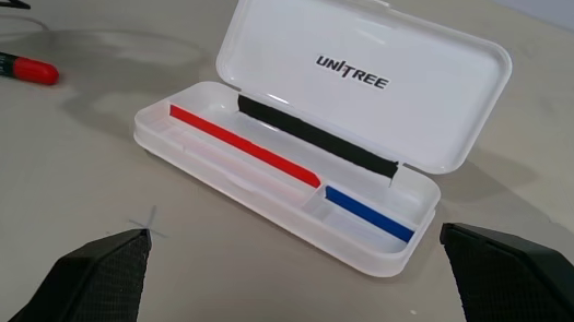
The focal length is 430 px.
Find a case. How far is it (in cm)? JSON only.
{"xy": [398, 90], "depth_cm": 27.4}
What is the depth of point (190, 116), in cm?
31.3
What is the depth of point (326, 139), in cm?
30.0
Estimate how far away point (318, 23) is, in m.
0.29
